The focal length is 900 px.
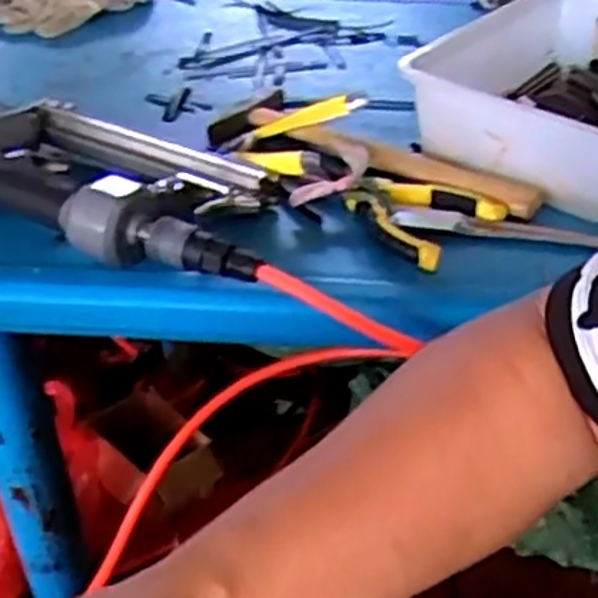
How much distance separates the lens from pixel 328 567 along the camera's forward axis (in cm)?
29.6

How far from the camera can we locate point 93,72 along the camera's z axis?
85.8 cm

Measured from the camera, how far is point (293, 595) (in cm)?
28.9

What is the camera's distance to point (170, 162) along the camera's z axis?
0.652 metres

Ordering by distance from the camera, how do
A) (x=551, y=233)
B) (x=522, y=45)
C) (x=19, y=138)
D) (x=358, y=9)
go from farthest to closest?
(x=358, y=9), (x=522, y=45), (x=19, y=138), (x=551, y=233)

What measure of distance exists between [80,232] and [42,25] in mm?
458

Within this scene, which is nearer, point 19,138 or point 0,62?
point 19,138

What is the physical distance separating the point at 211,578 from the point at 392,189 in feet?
1.339

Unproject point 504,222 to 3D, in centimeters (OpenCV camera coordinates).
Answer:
(14.3, -5.3, 61.5)

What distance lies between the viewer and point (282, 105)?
0.773 metres

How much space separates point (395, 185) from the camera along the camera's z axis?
641 mm

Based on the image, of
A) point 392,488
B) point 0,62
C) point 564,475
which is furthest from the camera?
point 0,62

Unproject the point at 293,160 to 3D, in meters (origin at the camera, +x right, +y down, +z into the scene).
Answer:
(-0.003, -0.097, 0.625)

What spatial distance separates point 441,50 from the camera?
2.312ft

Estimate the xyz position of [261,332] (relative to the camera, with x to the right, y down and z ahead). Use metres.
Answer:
(-0.024, 0.021, 0.573)

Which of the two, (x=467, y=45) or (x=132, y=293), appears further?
(x=467, y=45)

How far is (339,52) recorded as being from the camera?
895 millimetres

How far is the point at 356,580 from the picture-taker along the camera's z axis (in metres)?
0.305

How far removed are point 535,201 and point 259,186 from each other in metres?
0.195

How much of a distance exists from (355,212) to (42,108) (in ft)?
0.867

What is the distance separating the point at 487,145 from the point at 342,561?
41.8 centimetres

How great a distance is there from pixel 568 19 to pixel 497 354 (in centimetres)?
56.4
